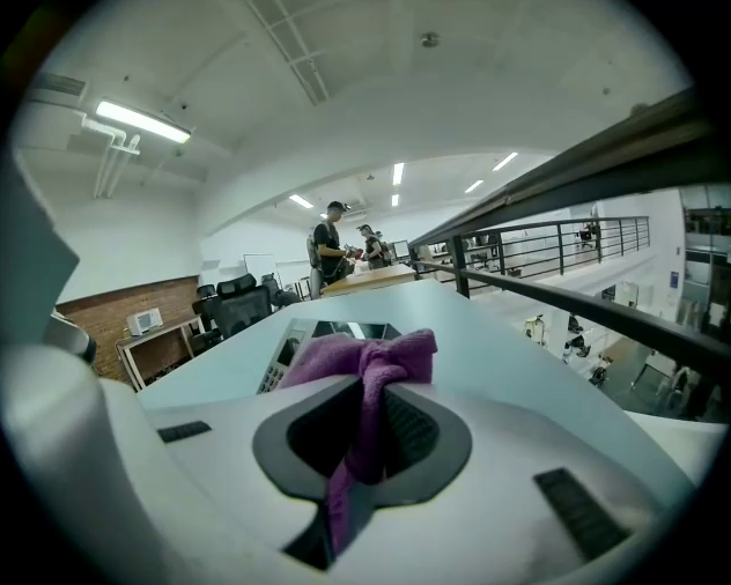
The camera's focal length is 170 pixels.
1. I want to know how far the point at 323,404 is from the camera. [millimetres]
74 mm
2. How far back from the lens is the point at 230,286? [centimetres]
129.5 cm
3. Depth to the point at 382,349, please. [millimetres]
107 mm
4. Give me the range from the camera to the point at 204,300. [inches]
80.3 in
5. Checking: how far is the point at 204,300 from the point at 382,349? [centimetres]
307.3 cm
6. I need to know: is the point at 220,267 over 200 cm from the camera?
Yes
